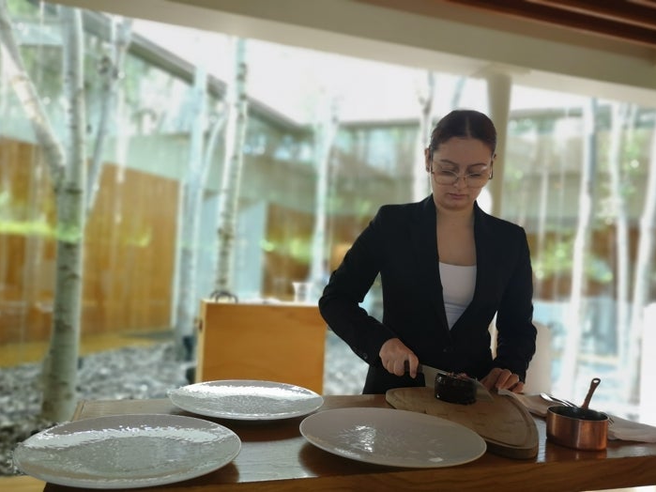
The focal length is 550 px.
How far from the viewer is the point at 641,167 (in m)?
5.85

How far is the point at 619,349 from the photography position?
6.05 metres

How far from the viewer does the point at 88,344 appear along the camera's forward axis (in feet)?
13.8

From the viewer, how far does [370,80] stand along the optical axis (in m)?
5.53

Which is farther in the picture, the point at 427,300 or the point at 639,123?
the point at 639,123

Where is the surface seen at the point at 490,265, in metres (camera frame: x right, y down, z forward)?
(0.46, 0.05, 1.58)

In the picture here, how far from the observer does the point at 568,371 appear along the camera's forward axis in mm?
5909

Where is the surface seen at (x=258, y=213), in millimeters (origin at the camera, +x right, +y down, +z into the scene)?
(-663, -309, 5229)

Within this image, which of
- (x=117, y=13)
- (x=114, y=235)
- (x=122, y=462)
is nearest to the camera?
(x=122, y=462)

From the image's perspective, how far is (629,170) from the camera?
5.86 metres

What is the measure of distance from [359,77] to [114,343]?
3.38m

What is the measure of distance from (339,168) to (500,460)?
493 centimetres

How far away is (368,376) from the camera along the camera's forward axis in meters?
1.66

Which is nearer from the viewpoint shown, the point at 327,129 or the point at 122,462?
the point at 122,462

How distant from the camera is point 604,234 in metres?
6.00

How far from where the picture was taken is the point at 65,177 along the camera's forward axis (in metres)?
3.90

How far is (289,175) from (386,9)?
2554mm

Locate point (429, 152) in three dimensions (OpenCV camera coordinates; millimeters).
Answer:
(295, -272, 1606)

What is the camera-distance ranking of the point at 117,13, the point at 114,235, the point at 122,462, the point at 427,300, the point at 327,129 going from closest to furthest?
1. the point at 122,462
2. the point at 427,300
3. the point at 117,13
4. the point at 114,235
5. the point at 327,129

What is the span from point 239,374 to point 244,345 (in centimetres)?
17

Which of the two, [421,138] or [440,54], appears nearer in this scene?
[440,54]

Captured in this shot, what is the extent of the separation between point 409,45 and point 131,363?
326cm

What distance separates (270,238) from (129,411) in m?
4.18
